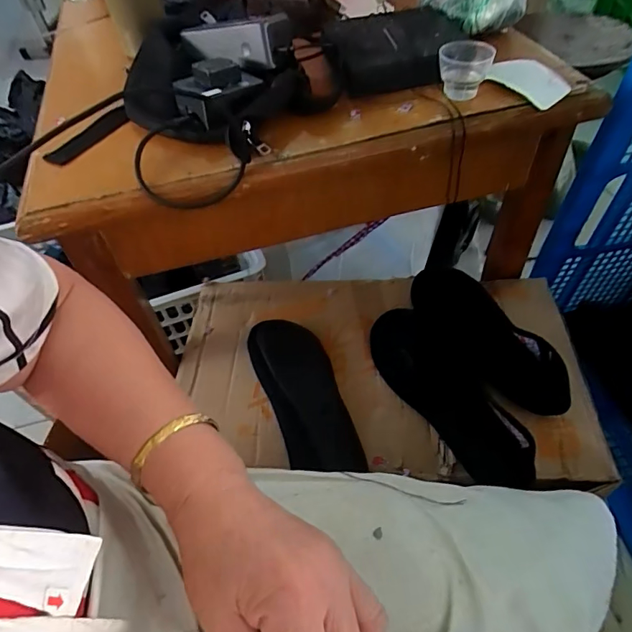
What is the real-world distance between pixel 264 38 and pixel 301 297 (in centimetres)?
34.5

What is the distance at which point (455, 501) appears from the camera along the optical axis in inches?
15.03

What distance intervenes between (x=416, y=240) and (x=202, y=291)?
49.0 cm

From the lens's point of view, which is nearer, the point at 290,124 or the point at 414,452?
the point at 290,124

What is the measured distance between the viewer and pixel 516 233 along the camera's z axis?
675mm

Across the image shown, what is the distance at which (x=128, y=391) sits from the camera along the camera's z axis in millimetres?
288

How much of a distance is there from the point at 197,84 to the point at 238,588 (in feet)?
1.568

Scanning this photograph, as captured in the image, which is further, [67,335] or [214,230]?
[214,230]

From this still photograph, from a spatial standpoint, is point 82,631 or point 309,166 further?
point 309,166

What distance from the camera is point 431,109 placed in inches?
19.39

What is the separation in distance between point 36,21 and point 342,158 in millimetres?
2095

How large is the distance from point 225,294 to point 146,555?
477mm

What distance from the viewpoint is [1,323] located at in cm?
24.8

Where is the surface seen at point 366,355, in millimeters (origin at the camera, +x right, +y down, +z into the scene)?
(69, 53, 629)

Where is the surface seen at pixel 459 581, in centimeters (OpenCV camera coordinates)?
(10.6, 19.5, 34.1)

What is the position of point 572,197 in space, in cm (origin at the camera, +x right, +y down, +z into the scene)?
(39.5, -18.3, 71.4)

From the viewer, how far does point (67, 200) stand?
17.39 inches

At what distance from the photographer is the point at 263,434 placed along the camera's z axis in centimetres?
59.6

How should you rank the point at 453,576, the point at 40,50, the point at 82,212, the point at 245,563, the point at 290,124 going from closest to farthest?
the point at 245,563, the point at 453,576, the point at 82,212, the point at 290,124, the point at 40,50

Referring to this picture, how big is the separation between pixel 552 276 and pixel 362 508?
65.5 centimetres

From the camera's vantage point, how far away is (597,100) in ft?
1.671

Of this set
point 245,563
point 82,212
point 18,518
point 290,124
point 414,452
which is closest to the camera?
point 18,518

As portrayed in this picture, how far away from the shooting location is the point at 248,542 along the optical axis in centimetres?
23.0
